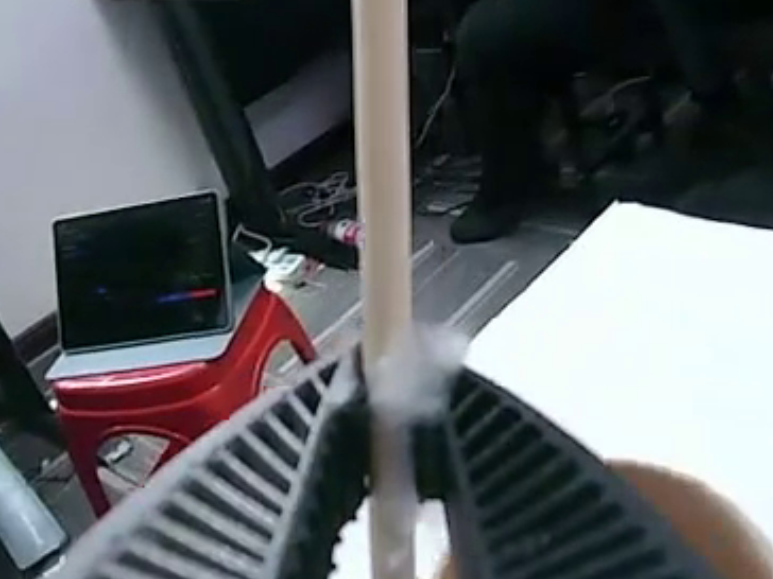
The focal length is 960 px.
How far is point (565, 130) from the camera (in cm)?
214.7
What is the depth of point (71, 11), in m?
2.049
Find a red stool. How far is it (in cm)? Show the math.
Pixel: (170, 404)
Edges: (70, 452), (305, 334)
Span in the image = √((305 - 70)² + (452 - 334)²) = 263 px
Physical span ≈ 34.4 cm
Distance from the camera = focal length × physical span / span in the image = 960 × 34.4 / 263 = 125.6 cm
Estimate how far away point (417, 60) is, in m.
2.343
